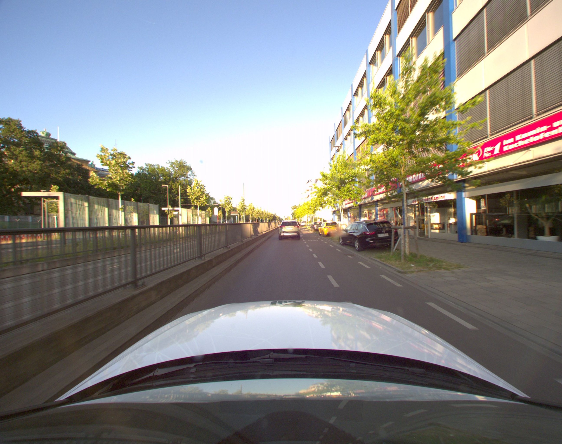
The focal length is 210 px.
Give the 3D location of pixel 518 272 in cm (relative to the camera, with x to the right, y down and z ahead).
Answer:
(564, 122, 507)

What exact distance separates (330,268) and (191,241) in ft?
13.8

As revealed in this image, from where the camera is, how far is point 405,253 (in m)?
7.43

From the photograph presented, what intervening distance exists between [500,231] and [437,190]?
696cm

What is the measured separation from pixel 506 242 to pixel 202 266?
11313 millimetres

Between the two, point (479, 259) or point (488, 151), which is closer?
point (479, 259)

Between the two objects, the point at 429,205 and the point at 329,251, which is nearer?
the point at 329,251

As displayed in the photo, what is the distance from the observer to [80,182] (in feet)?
146

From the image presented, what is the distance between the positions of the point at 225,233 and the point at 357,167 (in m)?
6.49

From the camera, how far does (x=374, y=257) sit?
8.33 m

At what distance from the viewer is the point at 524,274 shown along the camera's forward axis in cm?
486

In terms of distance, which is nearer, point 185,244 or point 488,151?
point 185,244

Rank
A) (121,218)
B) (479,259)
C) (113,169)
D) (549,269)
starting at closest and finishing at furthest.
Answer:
(549,269) → (479,259) → (113,169) → (121,218)

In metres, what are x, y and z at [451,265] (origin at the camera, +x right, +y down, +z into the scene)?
(4.90, 1.29, 6.20)

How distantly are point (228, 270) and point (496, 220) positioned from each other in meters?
20.0

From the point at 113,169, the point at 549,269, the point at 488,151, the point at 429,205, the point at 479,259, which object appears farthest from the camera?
the point at 429,205

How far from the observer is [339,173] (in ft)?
55.5

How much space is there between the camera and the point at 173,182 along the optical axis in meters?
68.6

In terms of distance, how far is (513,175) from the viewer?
30.3 ft

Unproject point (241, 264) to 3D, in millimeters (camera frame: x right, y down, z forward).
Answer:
(-1579, 1554, 7582)

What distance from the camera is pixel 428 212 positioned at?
12.7 metres

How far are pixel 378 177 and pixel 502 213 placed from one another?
597 inches

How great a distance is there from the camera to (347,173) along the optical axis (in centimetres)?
1595
